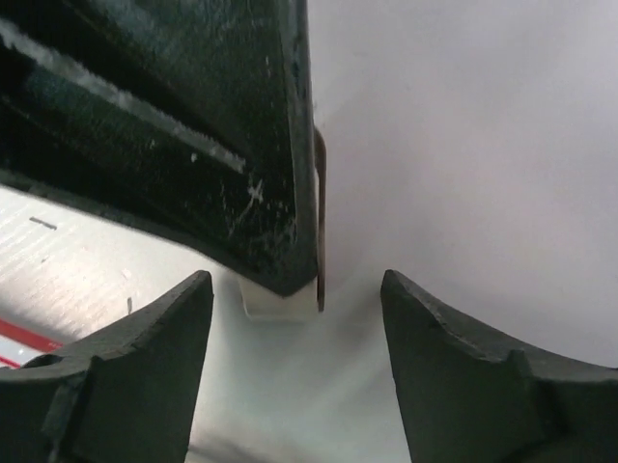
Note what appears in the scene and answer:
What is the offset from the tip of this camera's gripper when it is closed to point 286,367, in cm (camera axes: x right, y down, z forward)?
(-0.4, 3.2, 0.1)

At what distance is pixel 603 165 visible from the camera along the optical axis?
0.518ft

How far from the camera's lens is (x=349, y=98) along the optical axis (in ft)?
0.554

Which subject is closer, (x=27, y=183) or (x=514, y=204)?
(x=27, y=183)

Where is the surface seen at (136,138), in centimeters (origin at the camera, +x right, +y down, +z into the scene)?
(-3.0, -1.6, 7.0)

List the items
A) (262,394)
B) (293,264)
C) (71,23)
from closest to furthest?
(71,23) → (293,264) → (262,394)

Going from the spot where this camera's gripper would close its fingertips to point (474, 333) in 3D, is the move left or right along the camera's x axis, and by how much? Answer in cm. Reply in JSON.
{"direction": "right", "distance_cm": 4.0}

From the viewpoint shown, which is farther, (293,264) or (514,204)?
(514,204)

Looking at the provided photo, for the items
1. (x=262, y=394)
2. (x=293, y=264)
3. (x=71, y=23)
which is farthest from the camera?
(x=262, y=394)

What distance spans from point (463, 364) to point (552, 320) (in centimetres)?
9.2

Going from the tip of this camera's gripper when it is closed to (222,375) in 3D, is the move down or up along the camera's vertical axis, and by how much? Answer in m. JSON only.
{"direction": "down", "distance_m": 0.036}

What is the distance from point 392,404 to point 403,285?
4.8cm

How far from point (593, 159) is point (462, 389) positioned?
127mm

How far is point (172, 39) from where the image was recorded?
63 millimetres

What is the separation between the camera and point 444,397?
8.7cm

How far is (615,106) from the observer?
16.2cm

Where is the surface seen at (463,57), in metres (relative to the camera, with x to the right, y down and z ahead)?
(0.063, -0.071, 0.170)

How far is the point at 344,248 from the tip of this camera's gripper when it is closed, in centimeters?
2.2

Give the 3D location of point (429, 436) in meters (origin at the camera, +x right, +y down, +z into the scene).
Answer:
(0.028, 0.048, 0.098)

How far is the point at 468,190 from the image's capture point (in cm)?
15.9

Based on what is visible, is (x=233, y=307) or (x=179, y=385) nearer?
(x=179, y=385)

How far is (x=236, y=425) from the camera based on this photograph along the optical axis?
0.483 feet

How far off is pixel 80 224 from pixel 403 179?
0.130m

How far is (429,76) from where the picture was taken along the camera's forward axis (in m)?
0.169

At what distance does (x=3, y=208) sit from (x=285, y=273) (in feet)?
0.467

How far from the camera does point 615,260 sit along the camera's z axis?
151 mm
